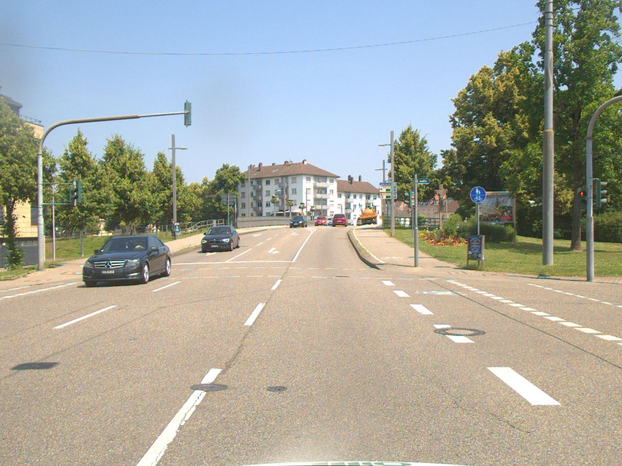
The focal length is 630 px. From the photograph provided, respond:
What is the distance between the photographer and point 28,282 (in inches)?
904

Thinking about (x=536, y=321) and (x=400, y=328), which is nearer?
(x=400, y=328)

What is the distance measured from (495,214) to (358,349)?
3905 centimetres

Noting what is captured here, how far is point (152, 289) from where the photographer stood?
17.2m

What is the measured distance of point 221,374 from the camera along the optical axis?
23.4 ft

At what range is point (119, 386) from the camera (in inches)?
258

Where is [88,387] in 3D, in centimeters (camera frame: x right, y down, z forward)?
(-227, 151, 648)

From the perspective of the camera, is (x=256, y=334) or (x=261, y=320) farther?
(x=261, y=320)

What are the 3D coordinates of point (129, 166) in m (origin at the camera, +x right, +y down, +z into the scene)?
(-13.30, -4.65, 46.40)

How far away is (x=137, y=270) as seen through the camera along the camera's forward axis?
1861 cm

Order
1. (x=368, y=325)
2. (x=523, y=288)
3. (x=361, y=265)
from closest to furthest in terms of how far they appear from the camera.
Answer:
(x=368, y=325)
(x=523, y=288)
(x=361, y=265)

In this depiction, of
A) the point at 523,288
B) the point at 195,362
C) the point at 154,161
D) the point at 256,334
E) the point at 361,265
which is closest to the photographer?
the point at 195,362

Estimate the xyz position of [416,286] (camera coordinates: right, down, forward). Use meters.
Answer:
(2.99, 1.45, 17.67)

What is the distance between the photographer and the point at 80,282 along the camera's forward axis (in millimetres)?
22366

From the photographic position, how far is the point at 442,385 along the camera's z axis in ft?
21.1

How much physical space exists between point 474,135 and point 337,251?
2600 cm

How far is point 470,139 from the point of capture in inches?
2221

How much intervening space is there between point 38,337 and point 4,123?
87.3 feet

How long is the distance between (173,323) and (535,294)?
9629 mm

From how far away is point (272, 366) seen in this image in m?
7.37

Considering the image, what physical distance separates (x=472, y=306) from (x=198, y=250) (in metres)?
28.8

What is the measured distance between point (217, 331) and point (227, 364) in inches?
91.3

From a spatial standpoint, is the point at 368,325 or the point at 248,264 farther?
the point at 248,264
